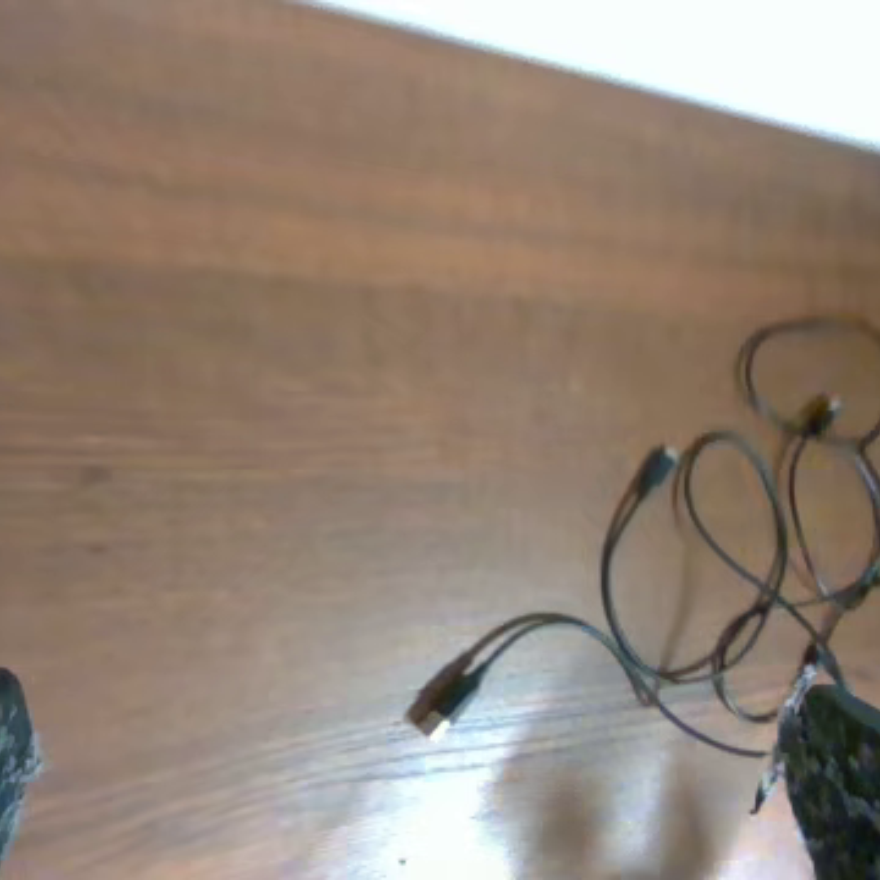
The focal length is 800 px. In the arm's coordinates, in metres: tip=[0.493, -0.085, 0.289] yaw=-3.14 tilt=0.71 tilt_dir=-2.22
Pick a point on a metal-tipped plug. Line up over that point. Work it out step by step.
Metal-tipped plug: at (451, 688)
Spot straight below the gripper: (117, 563)
Offset right in the picture ≈ 0.176 m
Offset up in the picture ≈ -0.071 m
Picture right, in the arm's axes = (cos(yaw), sin(yaw)) = (cos(-3.14), sin(-3.14)) = (-1.000, -0.002)
Picture up, in the arm's axes = (-sin(yaw), cos(yaw)) = (0.002, -1.000)
Move = offset right × picture right + offset up × picture up = 0.176 × (-1.000, -0.002) + (-0.071) × (0.002, -1.000) = (-0.176, 0.071) m
Target = tip + move = (0.493, -0.085) + (-0.176, 0.071) = (0.317, -0.014) m
Distance to move = √((-0.176)² + 0.071²) = 0.190 m
Lined up before the move (within 0.02 m)? 0.190 ≥ 0.02, so no
